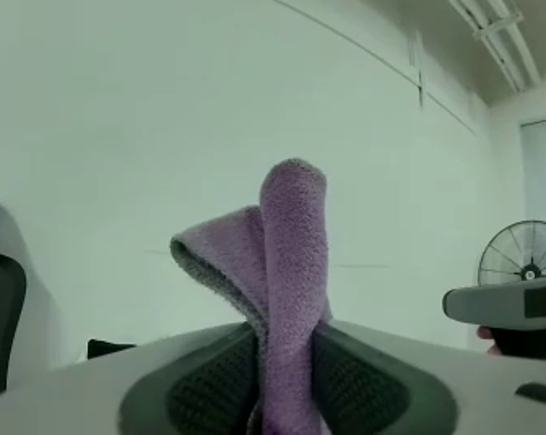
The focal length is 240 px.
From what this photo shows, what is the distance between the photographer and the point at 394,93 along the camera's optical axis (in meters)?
1.12

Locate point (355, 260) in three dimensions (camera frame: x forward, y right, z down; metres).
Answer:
(0.996, 0.345, 0.184)

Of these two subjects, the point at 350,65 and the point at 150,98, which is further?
the point at 350,65

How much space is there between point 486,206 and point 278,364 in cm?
237.2

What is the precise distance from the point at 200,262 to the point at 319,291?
0.05 m

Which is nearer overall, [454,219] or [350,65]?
[350,65]

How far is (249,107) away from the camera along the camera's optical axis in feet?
2.59

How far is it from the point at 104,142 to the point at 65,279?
1.338 ft

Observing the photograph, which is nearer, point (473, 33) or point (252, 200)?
point (252, 200)

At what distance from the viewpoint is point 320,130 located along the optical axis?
0.92 metres

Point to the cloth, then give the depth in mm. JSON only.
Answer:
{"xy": [285, 292], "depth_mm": 100}

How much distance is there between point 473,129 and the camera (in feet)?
5.17

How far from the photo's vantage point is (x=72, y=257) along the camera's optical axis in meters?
0.57

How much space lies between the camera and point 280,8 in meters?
0.83

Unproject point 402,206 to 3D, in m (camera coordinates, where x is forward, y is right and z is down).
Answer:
(1.132, 0.643, -0.048)

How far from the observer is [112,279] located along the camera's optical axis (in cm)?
62.2

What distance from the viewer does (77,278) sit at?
57.9 centimetres

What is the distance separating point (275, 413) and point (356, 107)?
113.8cm
